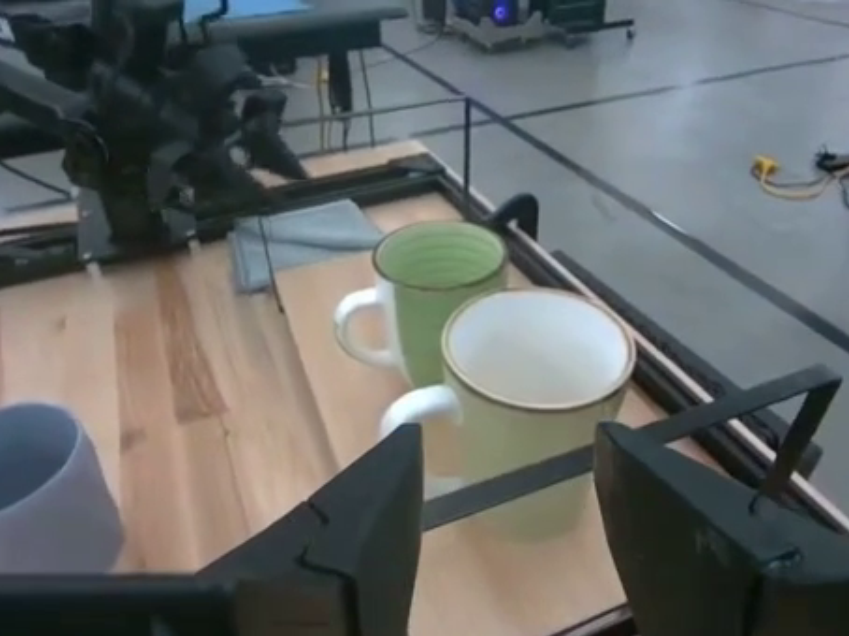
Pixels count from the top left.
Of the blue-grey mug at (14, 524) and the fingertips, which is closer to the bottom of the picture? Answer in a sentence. The blue-grey mug at (14, 524) is nearer the bottom of the picture than the fingertips.
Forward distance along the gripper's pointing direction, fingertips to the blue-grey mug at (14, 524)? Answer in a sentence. The fingertips would draw even with the blue-grey mug at (14, 524) after a forward move of 6.4 inches.
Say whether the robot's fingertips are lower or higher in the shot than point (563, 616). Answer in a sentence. The robot's fingertips are higher in the shot.
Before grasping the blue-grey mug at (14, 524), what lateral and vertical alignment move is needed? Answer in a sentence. Depth aside, aligning with the blue-grey mug at (14, 524) needs a move of 9.4 inches left and 5.7 inches down.
